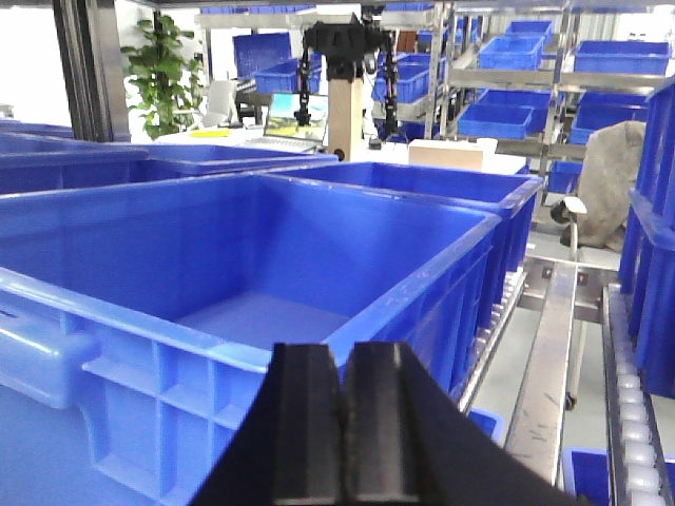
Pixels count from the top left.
the surface at (188,489) distance from the surface at (195,350):
7.6 centimetres
Distance (the surface at (156,338), the surface at (140,261)):
30.4 centimetres
distance camera to the surface at (188,489):
22.9 centimetres
camera range to the surface at (498,313):
73.0 centimetres
the surface at (498,313)–the surface at (139,346) distance:
60.6 centimetres
the surface at (195,350) camera depth:
19.7 centimetres
foreground pick, the surface at (156,338) vs the surface at (140,261):
The surface at (156,338)
